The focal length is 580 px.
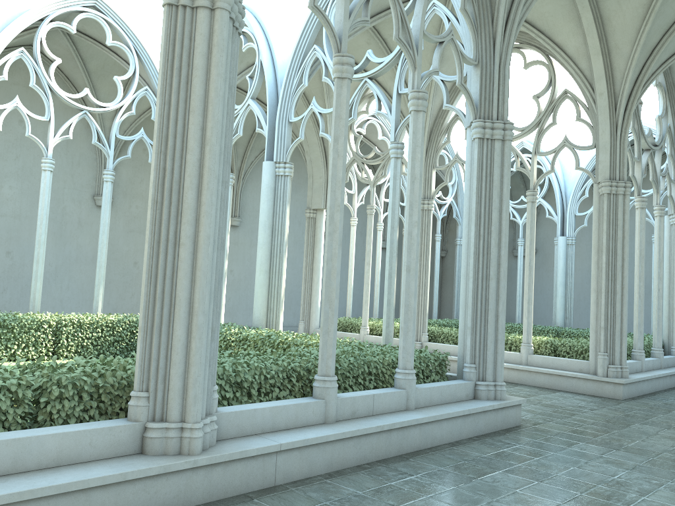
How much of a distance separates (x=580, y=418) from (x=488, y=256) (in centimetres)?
293

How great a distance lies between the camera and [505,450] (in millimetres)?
6462

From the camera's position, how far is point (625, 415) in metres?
9.02

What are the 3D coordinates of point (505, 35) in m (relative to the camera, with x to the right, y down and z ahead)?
(2.30, -2.98, 8.03)

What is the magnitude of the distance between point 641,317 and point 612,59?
5312 mm

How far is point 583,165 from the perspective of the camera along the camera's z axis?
21141 millimetres

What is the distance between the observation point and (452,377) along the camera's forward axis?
810 cm

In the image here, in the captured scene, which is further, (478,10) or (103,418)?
(478,10)

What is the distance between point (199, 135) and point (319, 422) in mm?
2912

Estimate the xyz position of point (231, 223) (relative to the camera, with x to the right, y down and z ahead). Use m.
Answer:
(-3.63, -1.03, 20.07)

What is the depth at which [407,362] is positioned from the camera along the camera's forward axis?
6670 mm

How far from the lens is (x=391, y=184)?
920 cm

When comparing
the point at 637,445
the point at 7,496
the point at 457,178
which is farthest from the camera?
the point at 457,178

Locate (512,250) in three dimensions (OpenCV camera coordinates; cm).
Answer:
(788, -10, 2631)

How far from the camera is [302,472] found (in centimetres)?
508

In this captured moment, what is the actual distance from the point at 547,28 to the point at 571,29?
0.46 metres

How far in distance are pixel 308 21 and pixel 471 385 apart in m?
7.22

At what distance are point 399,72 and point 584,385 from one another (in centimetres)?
674

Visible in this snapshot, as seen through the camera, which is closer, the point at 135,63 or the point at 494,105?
the point at 494,105

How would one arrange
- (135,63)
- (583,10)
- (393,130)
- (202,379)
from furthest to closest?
(135,63) > (583,10) > (393,130) > (202,379)

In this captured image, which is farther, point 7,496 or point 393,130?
point 393,130

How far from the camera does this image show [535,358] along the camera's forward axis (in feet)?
39.7

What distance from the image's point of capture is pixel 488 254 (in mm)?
7790
